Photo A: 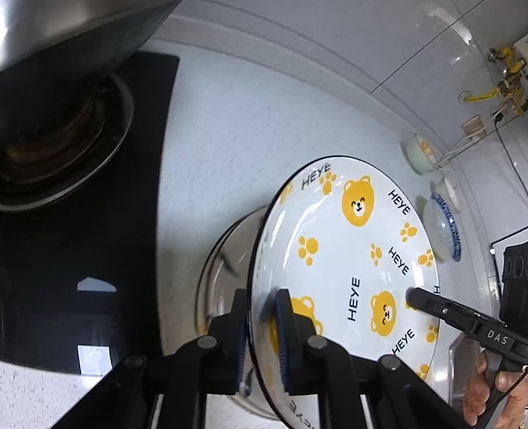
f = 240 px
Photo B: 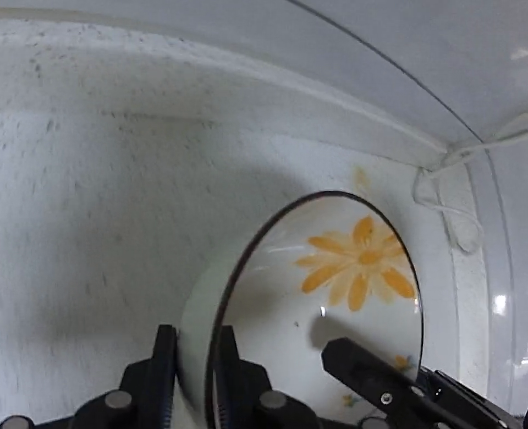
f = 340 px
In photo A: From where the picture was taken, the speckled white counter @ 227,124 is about 28 cm away.
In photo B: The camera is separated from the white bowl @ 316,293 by 16 cm.
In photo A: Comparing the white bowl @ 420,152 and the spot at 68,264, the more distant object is the white bowl @ 420,152.
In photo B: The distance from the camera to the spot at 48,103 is 12 cm.
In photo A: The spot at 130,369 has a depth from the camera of 6 cm.
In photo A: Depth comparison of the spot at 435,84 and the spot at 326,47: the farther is the spot at 435,84.
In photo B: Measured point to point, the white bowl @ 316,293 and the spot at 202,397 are 9 cm apart.
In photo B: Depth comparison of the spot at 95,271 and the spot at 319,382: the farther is the spot at 319,382.
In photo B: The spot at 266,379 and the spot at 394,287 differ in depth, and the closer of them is the spot at 266,379.
